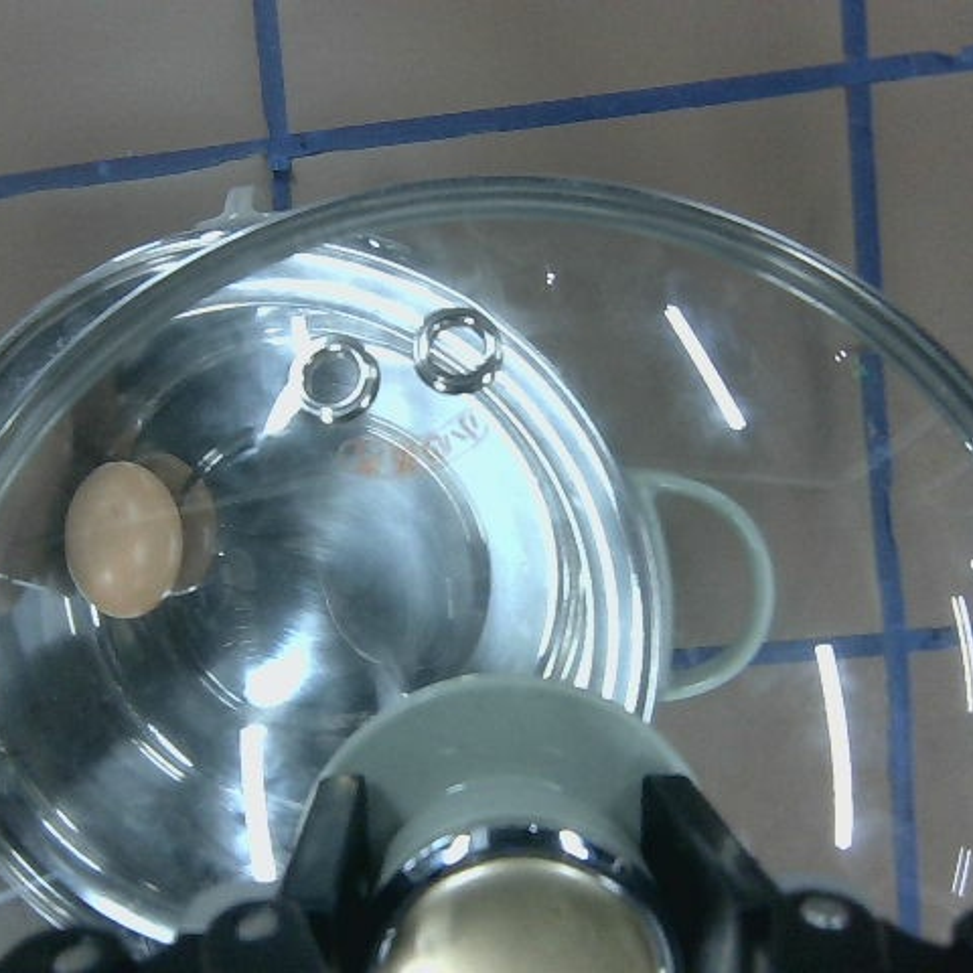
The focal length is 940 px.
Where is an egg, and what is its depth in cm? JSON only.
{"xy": [134, 542], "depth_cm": 24.4}
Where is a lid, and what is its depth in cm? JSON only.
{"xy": [757, 434], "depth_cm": 39.0}
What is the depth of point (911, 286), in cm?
38.8
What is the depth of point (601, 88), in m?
0.390
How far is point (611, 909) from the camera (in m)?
0.121
